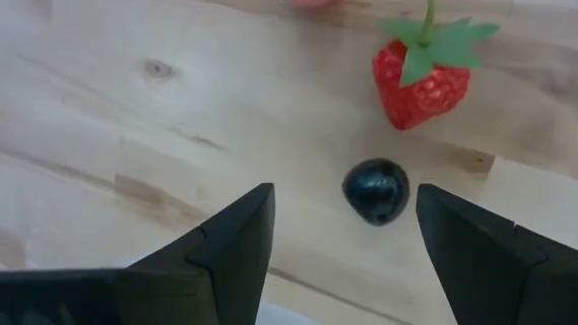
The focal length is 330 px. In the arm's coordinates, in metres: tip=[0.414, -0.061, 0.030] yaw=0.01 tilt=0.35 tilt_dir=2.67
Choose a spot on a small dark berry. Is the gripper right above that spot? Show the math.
Small dark berry: pixel (376, 190)
Spot straight below the gripper: (366, 183)
Gap right in the image ≈ 0.004 m
Gap up in the image ≈ -0.003 m
Image right, in the arm's axes = (cos(yaw), sin(yaw)) = (cos(0.01), sin(0.01)) = (1.000, 0.010)
Image up, in the arm's axes = (-sin(yaw), cos(yaw)) = (-0.010, 1.000)
Move = gap right * image right + gap up * image up = 0.004 * (1.000, 0.010) + (-0.003) * (-0.010, 1.000) = (0.004, -0.003) m
Goal = tip + move = (0.414, -0.061) + (0.004, -0.003) = (0.418, -0.064) m
Distance to move = sqrt(0.004^2 + (-0.003)^2) = 0.005 m
Lined up (within 0.02 m)? 0.005 < 0.02, so yes
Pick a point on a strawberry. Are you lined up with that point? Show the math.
Strawberry: pixel (424, 77)
Spot straight below the gripper: (366, 183)
Gap right in the image ≈ 0.019 m
Gap up in the image ≈ 0.039 m
Image right, in the arm's axes = (cos(yaw), sin(yaw)) = (cos(0.01), sin(0.01)) = (1.000, 0.010)
Image up, in the arm's axes = (-sin(yaw), cos(yaw)) = (-0.010, 1.000)
Move = gap right * image right + gap up * image up = 0.019 * (1.000, 0.010) + 0.039 * (-0.010, 1.000) = (0.019, 0.039) m
Goal = tip + move = (0.414, -0.061) + (0.019, 0.039) = (0.433, -0.022) m
Distance to move = sqrt(0.019^2 + 0.039^2) = 0.043 m
Lined up (within 0.02 m)? 0.043 >= 0.02, so no
